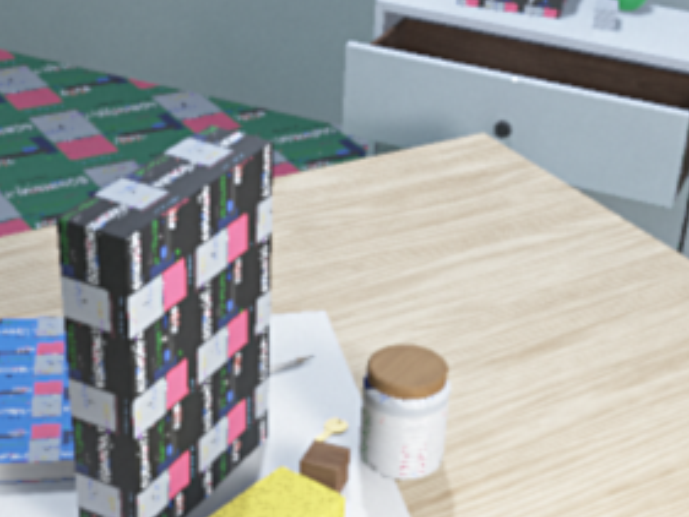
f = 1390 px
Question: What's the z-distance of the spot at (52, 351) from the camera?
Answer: 1.308 m

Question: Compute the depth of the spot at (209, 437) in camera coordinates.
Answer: 1.137 m

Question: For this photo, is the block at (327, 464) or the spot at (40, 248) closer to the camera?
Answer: the block at (327, 464)

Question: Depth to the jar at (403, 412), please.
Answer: 1.153 m

